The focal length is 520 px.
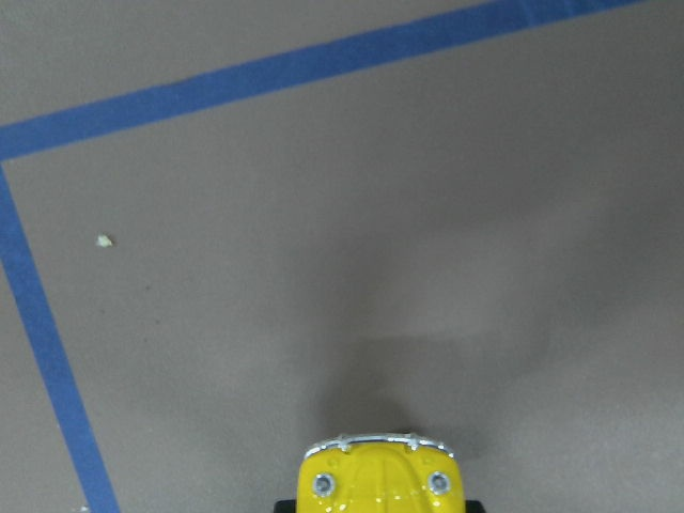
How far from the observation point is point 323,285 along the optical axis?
169 mm

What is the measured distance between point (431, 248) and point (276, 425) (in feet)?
0.262

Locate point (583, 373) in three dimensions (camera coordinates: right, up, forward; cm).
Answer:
(6.4, -3.9, 17.2)

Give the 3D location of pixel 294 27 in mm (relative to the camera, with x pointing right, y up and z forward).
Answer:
(-28, 68, 155)

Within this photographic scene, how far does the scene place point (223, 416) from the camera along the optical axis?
0.177m

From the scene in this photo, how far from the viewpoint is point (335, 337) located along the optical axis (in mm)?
171

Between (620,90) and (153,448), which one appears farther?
(153,448)

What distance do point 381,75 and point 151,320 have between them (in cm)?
10.8

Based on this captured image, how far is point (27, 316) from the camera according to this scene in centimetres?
17.3

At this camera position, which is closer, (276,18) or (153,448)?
(276,18)

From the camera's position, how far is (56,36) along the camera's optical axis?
6.17 inches

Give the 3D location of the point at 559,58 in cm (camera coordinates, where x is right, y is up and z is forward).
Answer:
(5.1, 5.9, 15.6)

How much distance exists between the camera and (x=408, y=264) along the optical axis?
6.57 inches

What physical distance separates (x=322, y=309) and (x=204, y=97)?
75 mm

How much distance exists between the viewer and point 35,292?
171 mm

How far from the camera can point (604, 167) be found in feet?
0.529

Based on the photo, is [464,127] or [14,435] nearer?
[464,127]

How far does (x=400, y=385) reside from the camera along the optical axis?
173 millimetres

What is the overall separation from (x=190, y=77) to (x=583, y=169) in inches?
4.85

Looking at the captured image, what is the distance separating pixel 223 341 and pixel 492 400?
91mm

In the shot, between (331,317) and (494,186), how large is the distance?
0.218 ft
